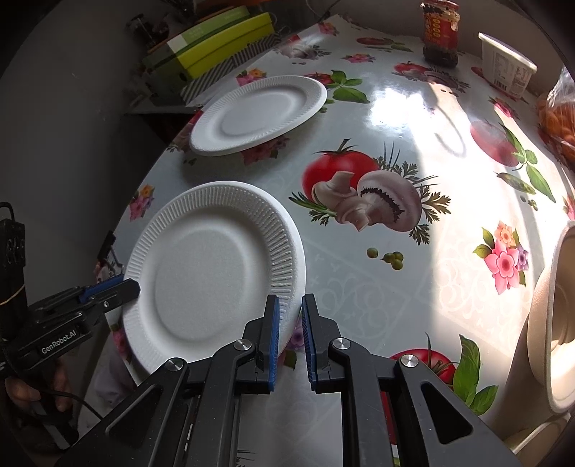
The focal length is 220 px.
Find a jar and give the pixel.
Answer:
(440, 32)

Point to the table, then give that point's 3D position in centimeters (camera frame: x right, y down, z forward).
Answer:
[395, 287], at (6.9, 2.8, 12.6)

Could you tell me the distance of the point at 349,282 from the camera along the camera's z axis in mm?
137

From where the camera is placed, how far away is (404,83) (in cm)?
20.0

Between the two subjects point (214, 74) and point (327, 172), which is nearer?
point (327, 172)

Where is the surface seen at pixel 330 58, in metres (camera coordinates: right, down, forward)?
(0.075, -0.320, 0.275)

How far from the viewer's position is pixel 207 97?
339 millimetres

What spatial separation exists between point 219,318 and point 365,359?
111 mm

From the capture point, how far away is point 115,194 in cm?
78.9

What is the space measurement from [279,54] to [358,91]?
19.8 cm

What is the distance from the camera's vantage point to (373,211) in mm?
150

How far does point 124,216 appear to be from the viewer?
255 millimetres

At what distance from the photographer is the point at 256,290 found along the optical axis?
14.6 cm

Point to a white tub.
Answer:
(507, 64)

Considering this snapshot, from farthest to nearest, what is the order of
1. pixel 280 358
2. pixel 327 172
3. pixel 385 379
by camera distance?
pixel 327 172, pixel 280 358, pixel 385 379

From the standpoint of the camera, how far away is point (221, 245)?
0.168 metres

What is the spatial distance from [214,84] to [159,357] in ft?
1.614

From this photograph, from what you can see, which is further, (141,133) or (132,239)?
(141,133)

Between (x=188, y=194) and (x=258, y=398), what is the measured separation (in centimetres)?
17.5

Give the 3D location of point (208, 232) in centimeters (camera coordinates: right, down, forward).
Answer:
(-6.5, -0.9, 17.6)
